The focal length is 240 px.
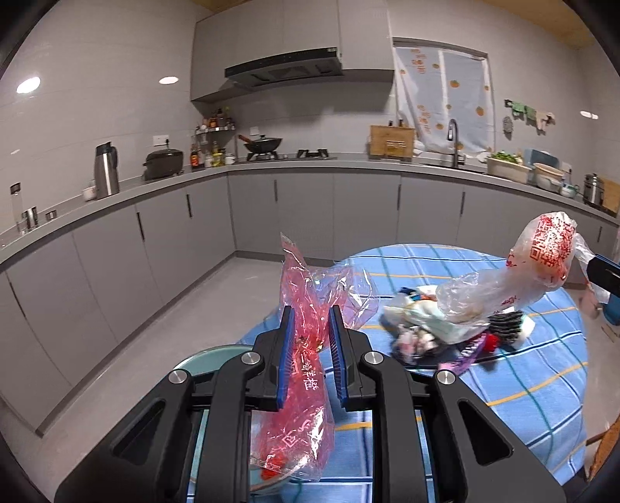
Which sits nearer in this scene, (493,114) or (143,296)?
(143,296)

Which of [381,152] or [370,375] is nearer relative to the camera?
[370,375]

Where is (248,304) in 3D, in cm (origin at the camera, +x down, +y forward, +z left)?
(30.6, 140.5, 37.7)

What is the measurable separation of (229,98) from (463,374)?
2.585 metres

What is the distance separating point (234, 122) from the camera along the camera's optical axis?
2.036 metres

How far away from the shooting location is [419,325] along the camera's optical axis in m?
0.266

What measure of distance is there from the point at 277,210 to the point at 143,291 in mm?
1053

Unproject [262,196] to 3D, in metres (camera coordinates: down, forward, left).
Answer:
(-0.419, 1.678, 0.350)

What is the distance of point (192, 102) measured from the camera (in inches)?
68.03

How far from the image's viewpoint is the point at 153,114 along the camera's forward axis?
4.491 feet

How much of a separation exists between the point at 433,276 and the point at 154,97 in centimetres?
219.7

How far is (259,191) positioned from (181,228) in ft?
2.037

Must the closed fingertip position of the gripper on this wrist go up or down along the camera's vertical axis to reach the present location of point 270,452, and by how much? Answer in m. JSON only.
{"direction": "down", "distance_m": 0.067}

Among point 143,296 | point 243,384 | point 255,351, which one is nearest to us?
point 243,384

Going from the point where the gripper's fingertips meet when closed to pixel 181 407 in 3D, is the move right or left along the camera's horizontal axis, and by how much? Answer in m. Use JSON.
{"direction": "left", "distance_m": 0.038}

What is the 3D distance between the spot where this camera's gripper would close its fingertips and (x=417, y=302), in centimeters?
20.9

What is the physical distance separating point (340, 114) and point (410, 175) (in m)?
0.908

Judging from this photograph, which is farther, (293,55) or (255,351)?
(293,55)

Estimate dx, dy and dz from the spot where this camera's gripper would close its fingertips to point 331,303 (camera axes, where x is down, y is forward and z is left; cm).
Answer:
(-0.7, 0.3, -1.2)

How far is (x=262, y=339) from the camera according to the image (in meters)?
0.093

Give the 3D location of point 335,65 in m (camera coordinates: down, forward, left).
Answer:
(-1.394, 1.357, -0.184)

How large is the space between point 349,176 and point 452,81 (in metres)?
1.435

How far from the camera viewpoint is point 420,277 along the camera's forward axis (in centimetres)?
46.5

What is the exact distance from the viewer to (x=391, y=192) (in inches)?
55.31

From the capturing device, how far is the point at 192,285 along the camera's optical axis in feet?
4.916

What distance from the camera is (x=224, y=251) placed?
1.789 meters

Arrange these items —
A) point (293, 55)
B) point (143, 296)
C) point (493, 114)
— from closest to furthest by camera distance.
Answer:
point (143, 296) → point (293, 55) → point (493, 114)
